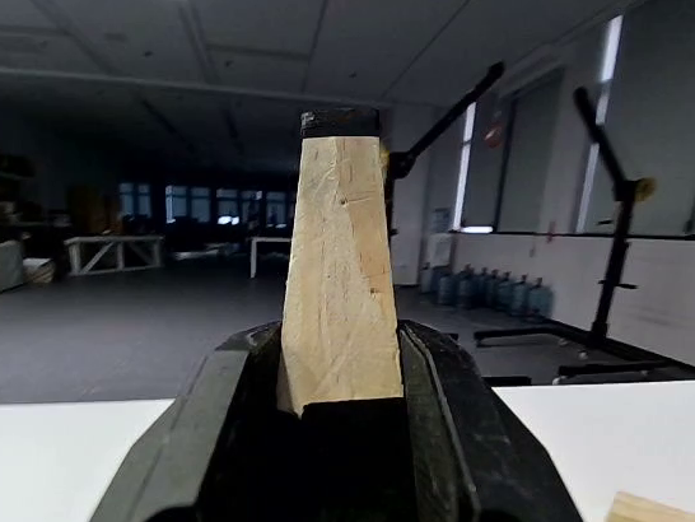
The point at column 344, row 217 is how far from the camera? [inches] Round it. 4 in
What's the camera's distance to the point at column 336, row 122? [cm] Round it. 13 cm
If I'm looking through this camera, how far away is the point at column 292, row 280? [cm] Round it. 10 cm
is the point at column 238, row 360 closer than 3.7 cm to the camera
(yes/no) no
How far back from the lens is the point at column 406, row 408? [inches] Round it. 3 in
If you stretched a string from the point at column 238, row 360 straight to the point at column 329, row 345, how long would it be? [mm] 24 mm
